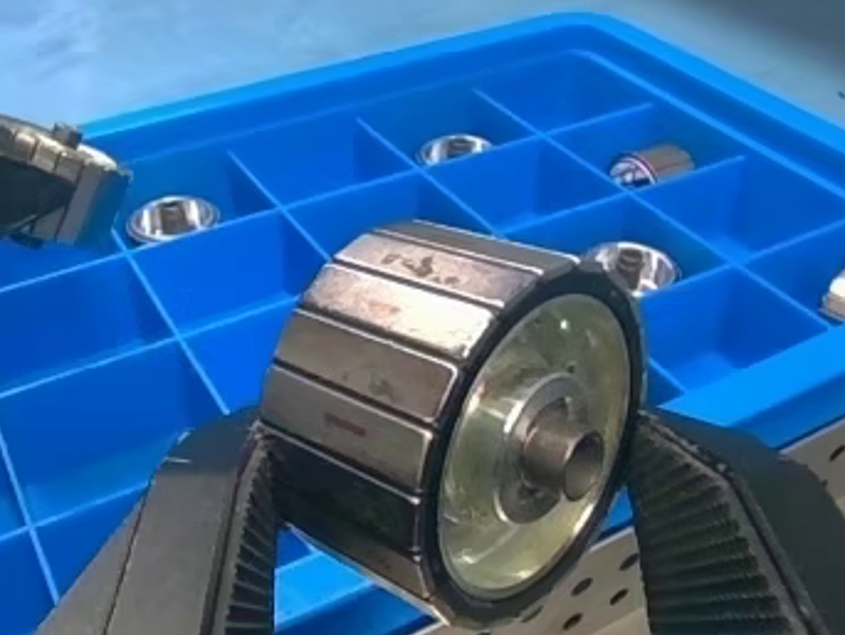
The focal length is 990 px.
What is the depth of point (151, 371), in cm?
28.2
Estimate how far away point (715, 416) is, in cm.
23.3
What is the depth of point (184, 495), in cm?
7.9
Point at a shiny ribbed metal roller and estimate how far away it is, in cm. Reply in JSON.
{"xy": [455, 384], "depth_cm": 8.6}
